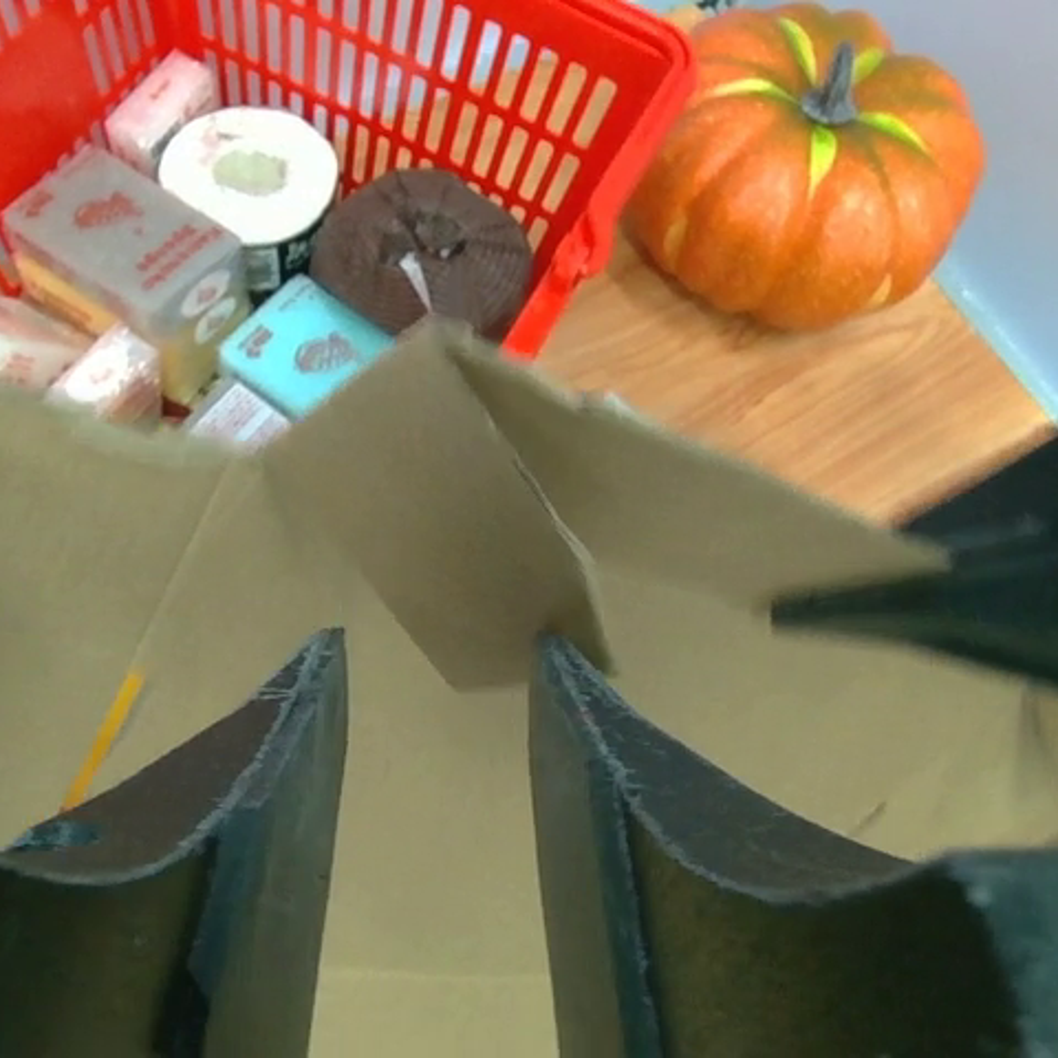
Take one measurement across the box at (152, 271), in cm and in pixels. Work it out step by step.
Actual span ≈ 12.4 cm
Edges: (49, 176), (222, 336)
Span in pixels = sqrt((222 - 49)^2 + (336 - 176)^2) = 236 px
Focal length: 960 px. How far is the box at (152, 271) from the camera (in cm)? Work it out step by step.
Depth = focal length * actual span / span in pixels = 960 * 12.4 / 236 = 50.4 cm
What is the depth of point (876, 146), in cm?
57.6
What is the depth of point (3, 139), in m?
0.479
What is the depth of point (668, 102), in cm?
41.9
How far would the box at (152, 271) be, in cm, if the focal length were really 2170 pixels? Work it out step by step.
Depth = focal length * actual span / span in pixels = 2170 * 12.4 / 236 = 114.0 cm
